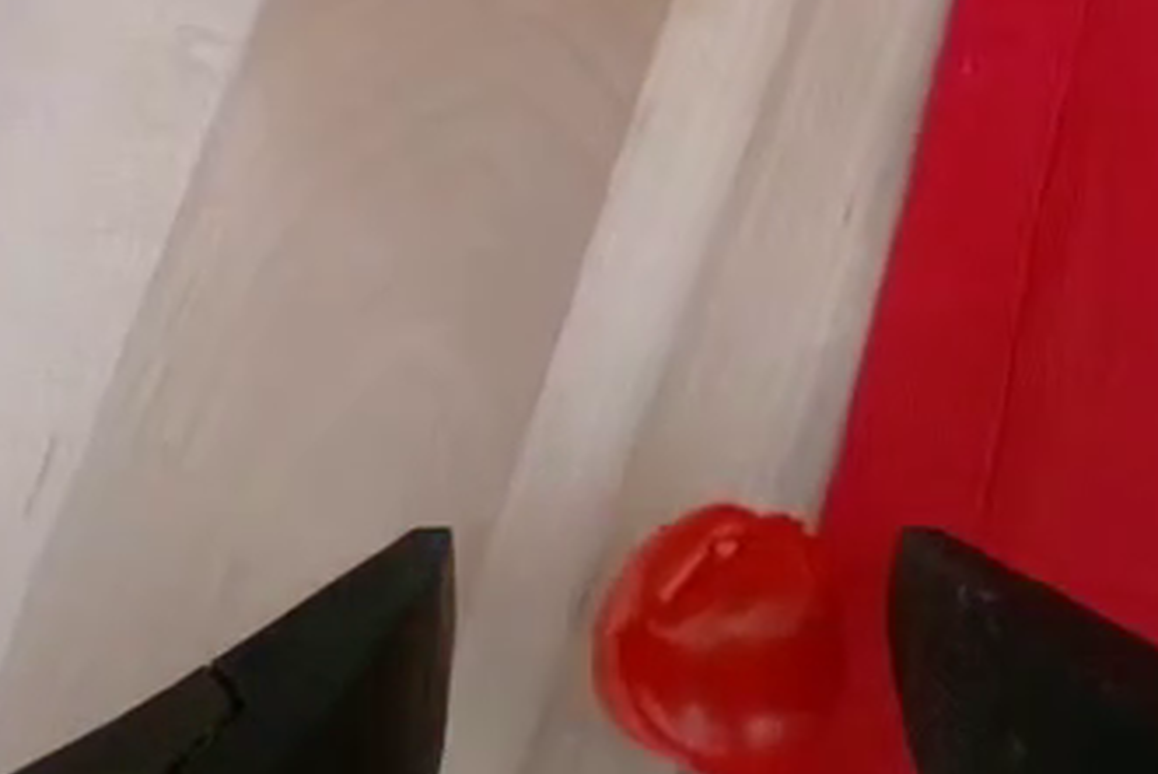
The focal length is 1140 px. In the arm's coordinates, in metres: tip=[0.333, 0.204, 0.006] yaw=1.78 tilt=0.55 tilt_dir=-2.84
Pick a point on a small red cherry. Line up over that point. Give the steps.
Small red cherry: at (715, 639)
Spot straight below the gripper: (682, 581)
Error right in the picture ≈ 0.003 m
Error up in the picture ≈ -0.006 m
Picture right, in the arm's axes = (cos(yaw), sin(yaw)) = (cos(1.78), sin(1.78)) = (-0.208, 0.978)
Picture up, in the arm's axes = (-sin(yaw), cos(yaw)) = (-0.978, -0.208)
Move = error right · picture right + error up · picture up = 0.003 · (-0.208, 0.978) + (-0.006) · (-0.978, -0.208) = (0.005, 0.004) m
Goal = tip + move = (0.333, 0.204) + (0.005, 0.004) = (0.338, 0.208) m
Length of the move = √(0.005² + 0.004²) = 0.006 m
Already lined up (within 0.02 m)? 0.006 < 0.02, so yes
